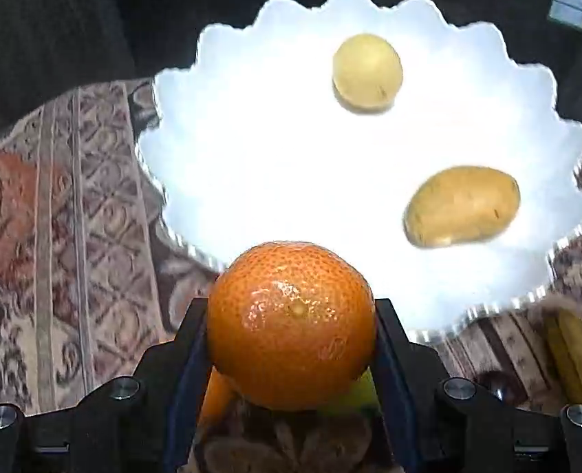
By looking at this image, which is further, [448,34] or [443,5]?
[443,5]

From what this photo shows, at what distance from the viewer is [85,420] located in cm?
6.7

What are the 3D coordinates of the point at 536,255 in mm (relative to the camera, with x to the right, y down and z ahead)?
(134, 13, 204)

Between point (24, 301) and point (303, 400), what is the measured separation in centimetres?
24.3

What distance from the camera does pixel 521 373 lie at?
216 mm

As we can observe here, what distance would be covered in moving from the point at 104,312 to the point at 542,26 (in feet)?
1.571

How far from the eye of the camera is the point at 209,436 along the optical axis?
20.9 cm

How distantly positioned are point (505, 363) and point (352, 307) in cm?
17.6

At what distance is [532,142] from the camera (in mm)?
258

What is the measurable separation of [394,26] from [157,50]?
1.257 ft

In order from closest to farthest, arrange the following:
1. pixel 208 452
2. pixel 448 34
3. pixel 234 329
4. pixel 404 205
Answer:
pixel 234 329 < pixel 208 452 < pixel 404 205 < pixel 448 34

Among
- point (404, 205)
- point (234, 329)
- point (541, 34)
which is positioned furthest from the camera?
point (541, 34)

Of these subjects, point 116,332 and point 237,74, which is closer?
point 116,332

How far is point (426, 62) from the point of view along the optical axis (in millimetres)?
312

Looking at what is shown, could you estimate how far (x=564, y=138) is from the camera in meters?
0.233

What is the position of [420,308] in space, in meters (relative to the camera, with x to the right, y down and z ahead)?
(0.070, 0.040, 0.221)

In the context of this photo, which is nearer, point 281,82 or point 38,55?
point 281,82

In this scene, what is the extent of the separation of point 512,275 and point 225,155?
7.71 inches

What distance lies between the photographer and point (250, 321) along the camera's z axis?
0.096 meters

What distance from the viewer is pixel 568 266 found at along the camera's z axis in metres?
0.247

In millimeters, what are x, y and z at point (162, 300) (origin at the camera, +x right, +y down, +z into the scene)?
(-80, 41, 254)

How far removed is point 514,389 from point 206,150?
243 millimetres

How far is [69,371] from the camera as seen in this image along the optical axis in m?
0.227
